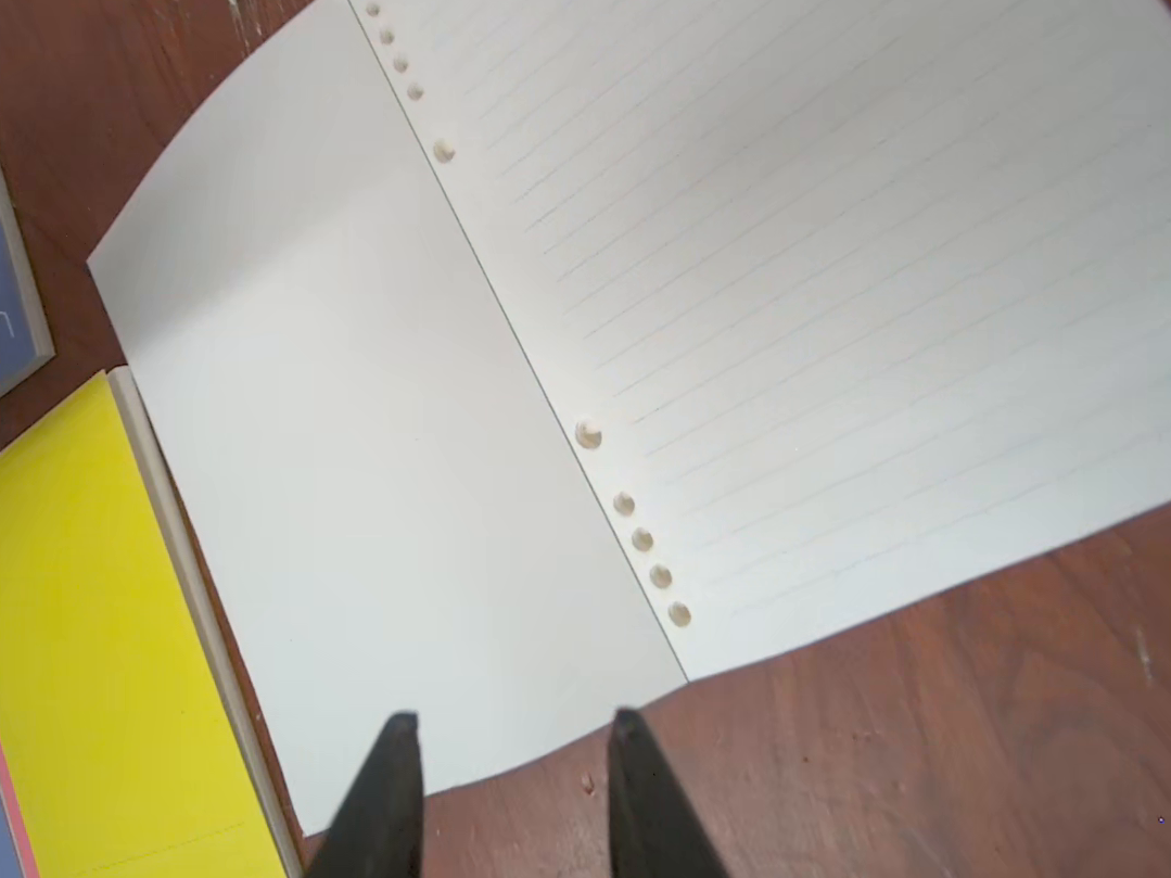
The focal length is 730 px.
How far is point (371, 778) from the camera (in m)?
0.082
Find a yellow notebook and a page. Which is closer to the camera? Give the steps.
Yellow notebook: pixel (134, 800), depth ≈ 27.4 cm
Page: pixel (401, 529), depth ≈ 22.2 cm
Depths: 22.2 < 27.4
Closer to the camera: page
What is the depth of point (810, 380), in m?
0.173
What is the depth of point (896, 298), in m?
0.165
